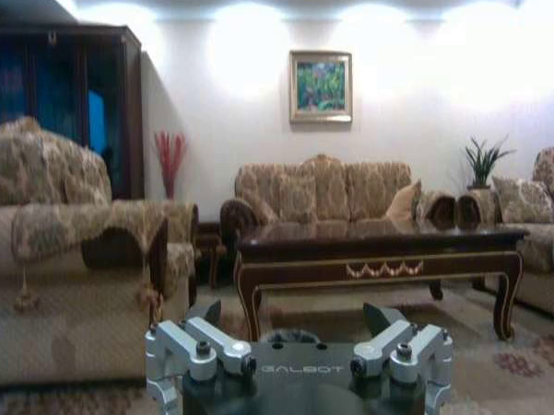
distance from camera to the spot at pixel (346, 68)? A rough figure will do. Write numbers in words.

Three hundred seventy centimetres.

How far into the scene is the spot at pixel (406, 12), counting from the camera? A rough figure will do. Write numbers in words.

Three hundred seventy-four centimetres.

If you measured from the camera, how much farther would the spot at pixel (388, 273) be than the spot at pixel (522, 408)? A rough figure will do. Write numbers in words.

Forty-seven centimetres.

